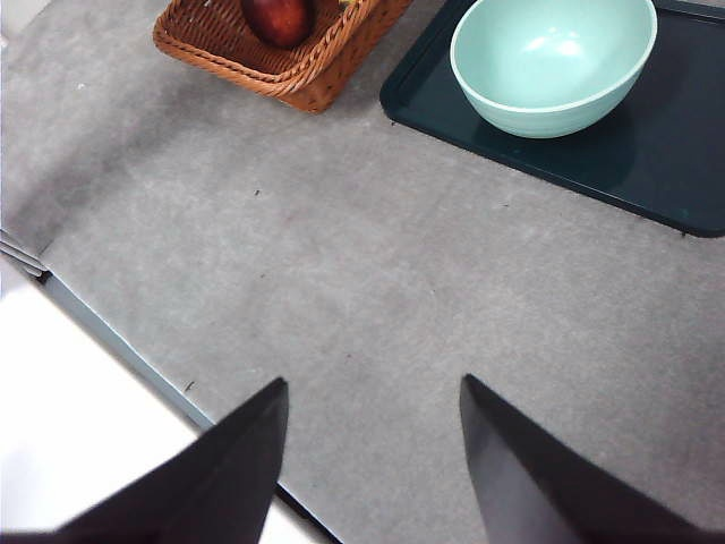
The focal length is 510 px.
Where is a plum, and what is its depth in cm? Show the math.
Position in the image: (279, 17)
Opposite edges: (249, 24), (314, 24)
Span in the image = 314 - 249 = 65 px
Real span ≈ 5.5 cm
Depth = focal length · real span / span in the image = 510 · 5.5 / 65 = 43.2 cm
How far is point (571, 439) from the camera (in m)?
0.271
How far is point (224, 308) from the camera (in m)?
0.374
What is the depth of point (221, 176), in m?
0.433
